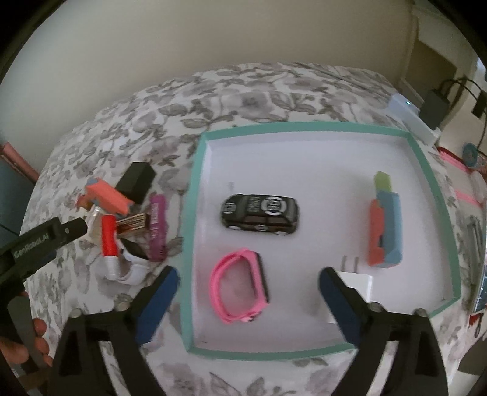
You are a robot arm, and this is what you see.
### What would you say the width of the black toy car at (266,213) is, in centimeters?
approx. 3 cm

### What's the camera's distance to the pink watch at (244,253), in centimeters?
approx. 15 cm

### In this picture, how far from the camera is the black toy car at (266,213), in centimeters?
approx. 16 cm

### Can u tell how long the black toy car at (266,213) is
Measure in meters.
approx. 0.07 m

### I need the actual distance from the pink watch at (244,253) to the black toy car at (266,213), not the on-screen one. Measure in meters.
approx. 0.04 m

